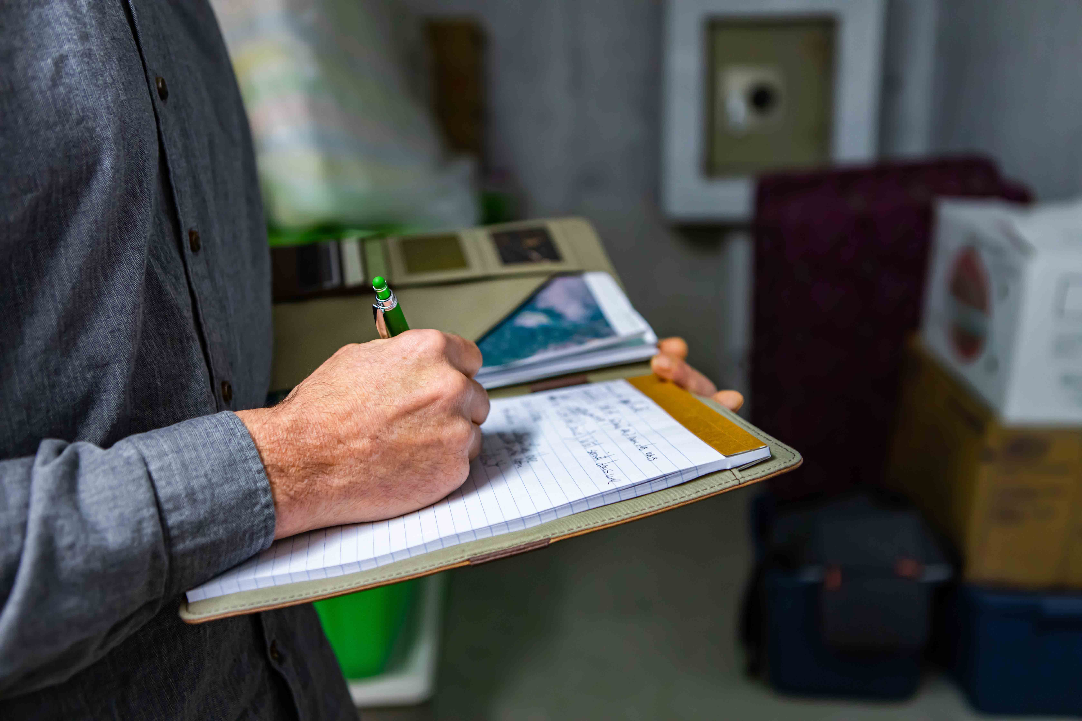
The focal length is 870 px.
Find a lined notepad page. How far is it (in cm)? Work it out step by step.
Pixel: (512, 484)
Edges: (192, 597), (767, 450)
Apparent span = √((767 - 192)² + (597 - 450)²) = 593 px
Physical span ≈ 28.5 cm
Distance = focal length × physical span / apparent span = 870 × 28.5 / 593 = 41.8 cm
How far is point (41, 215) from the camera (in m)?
0.383
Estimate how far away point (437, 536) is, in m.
0.387
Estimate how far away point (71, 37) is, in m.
0.393
